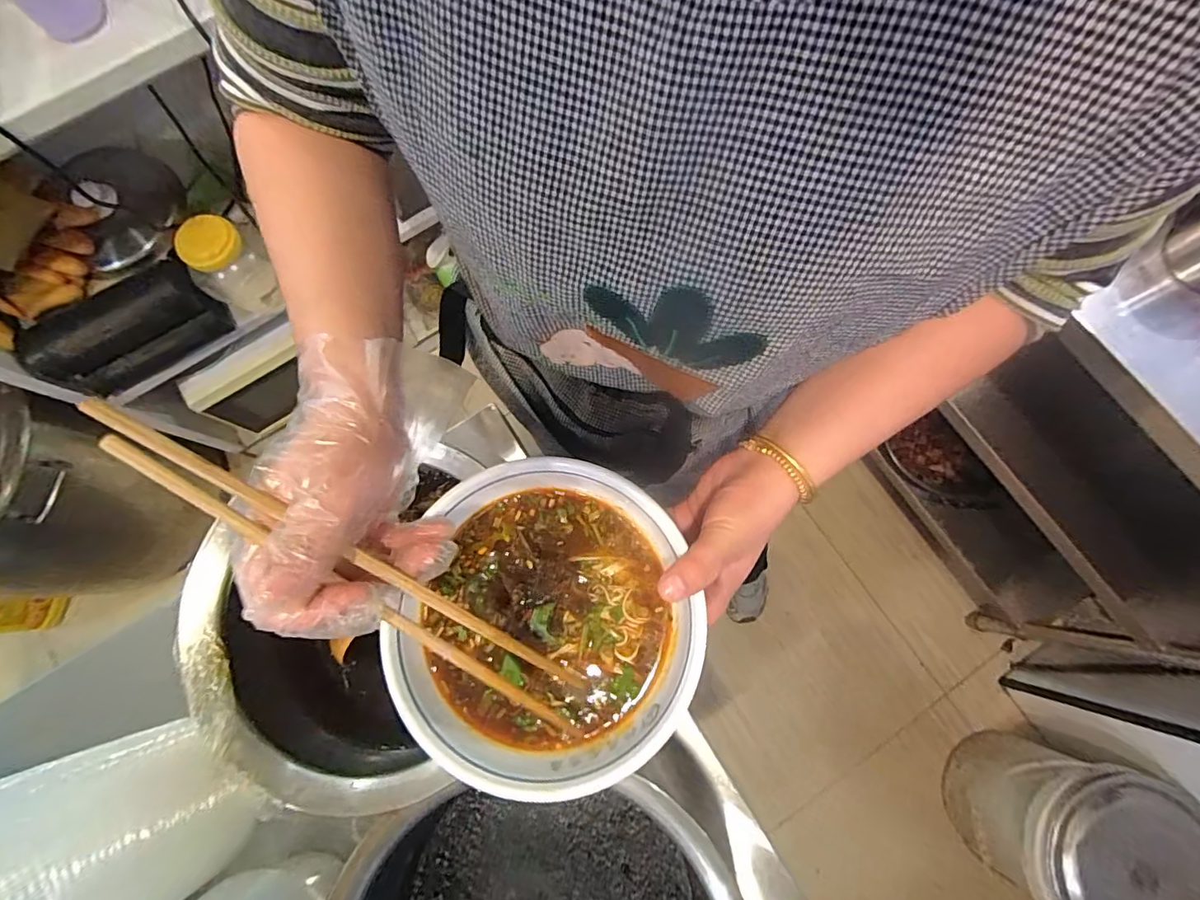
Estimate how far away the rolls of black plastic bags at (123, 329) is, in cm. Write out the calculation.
Edge pixels: (34, 378), (205, 293)
True span ≈ 34.6 cm
Span in the image = sqrt((205 - 34)^2 + (378 - 293)^2) = 191 px
Focal length ≈ 520 px
Depth = focal length * true span / span in the image = 520 * 34.6 / 191 = 94.2 cm
